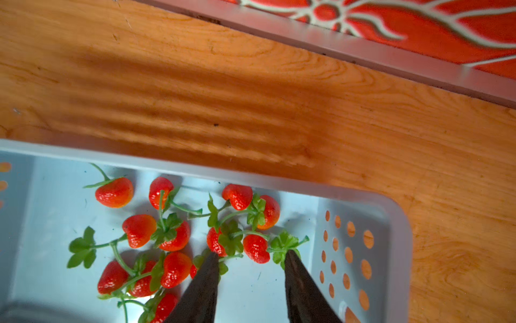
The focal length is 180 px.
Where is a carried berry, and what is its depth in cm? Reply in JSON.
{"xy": [255, 243], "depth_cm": 15.6}
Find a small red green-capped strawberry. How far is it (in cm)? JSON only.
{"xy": [237, 194], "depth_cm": 15.4}
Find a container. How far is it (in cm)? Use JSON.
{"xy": [43, 299], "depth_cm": 16.8}
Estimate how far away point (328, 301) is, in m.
0.13
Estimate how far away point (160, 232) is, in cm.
15.7
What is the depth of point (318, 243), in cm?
15.5
